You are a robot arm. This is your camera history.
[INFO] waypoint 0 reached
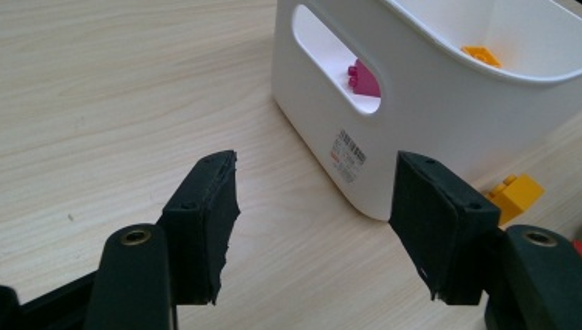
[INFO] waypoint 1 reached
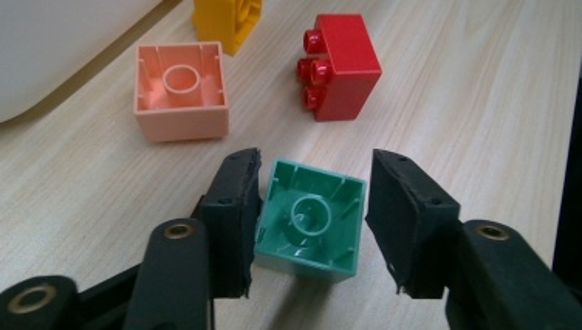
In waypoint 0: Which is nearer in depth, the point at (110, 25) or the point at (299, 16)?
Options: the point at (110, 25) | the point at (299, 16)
the point at (299, 16)
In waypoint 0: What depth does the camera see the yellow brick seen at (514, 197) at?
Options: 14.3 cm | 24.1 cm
24.1 cm
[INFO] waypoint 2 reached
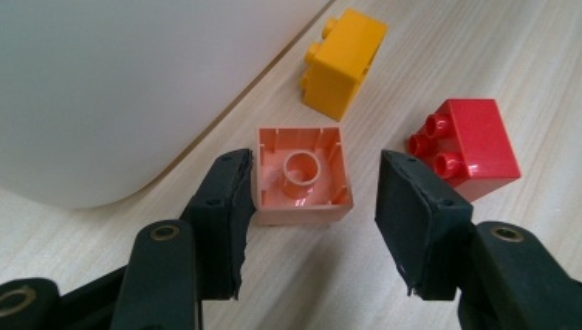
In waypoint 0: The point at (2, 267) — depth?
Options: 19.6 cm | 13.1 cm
19.6 cm
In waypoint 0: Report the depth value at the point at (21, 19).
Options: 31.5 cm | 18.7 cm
31.5 cm
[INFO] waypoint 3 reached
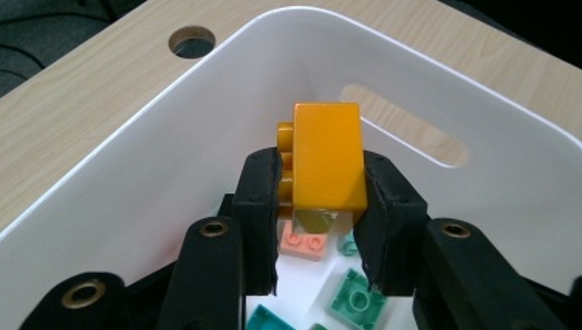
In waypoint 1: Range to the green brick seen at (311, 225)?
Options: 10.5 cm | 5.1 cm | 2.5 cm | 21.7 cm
10.5 cm
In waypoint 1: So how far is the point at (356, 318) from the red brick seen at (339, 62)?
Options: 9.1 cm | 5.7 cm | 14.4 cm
9.1 cm
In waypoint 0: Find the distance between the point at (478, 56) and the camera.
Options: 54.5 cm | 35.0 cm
35.0 cm
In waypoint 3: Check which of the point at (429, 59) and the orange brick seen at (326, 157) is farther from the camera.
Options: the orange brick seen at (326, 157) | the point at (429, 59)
the point at (429, 59)
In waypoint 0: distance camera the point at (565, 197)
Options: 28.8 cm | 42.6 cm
28.8 cm
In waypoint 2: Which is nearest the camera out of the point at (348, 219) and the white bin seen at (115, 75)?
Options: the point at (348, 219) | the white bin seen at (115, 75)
the white bin seen at (115, 75)
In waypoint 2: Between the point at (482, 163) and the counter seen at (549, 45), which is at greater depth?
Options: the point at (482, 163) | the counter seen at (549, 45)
the counter seen at (549, 45)
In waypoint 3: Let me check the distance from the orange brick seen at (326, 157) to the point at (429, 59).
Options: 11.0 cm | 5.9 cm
11.0 cm
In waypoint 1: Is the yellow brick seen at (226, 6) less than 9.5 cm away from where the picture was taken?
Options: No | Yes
No
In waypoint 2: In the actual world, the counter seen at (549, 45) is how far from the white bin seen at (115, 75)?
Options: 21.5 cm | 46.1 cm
21.5 cm
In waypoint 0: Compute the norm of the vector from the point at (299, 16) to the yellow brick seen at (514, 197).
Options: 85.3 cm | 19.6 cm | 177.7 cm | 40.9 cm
19.6 cm
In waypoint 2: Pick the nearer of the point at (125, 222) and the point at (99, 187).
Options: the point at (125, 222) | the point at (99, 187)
the point at (99, 187)
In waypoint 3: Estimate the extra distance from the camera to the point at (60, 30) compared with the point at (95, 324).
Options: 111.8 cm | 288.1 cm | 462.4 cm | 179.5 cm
111.8 cm
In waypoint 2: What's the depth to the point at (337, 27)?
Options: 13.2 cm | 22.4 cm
13.2 cm
